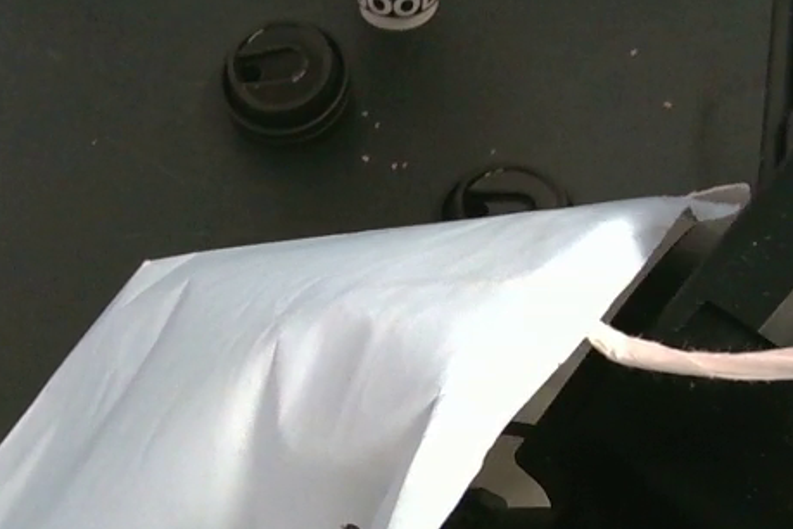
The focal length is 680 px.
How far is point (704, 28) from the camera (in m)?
0.495
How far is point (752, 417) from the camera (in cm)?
10.4
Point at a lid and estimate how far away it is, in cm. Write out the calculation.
Location: (285, 82)
Endpoints: (227, 97), (344, 67)
Apparent size = √((344 - 227)² + (97 - 67)²) = 121 px
Actual size ≈ 8.0 cm
Depth = focal length × actual size / apparent size = 680 × 8.0 / 121 = 45.0 cm
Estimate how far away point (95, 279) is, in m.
0.432
